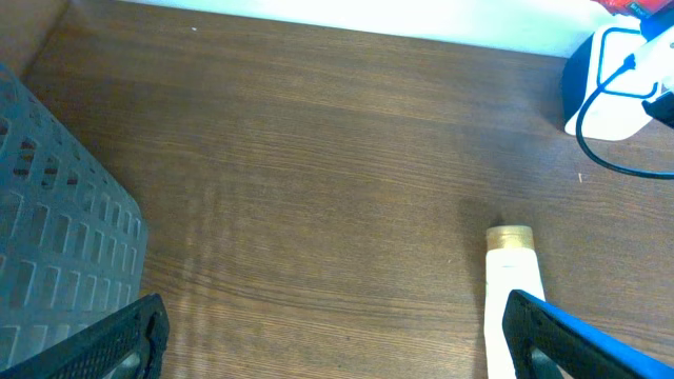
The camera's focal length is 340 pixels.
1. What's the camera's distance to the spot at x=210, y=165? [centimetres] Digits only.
44.6
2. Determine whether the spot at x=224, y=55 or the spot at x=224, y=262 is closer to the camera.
spot at x=224, y=262
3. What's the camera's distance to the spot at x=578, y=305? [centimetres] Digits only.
39.2
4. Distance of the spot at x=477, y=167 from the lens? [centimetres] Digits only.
45.5
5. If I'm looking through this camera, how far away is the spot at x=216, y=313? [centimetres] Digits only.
38.0
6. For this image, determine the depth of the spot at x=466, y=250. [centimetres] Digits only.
41.4
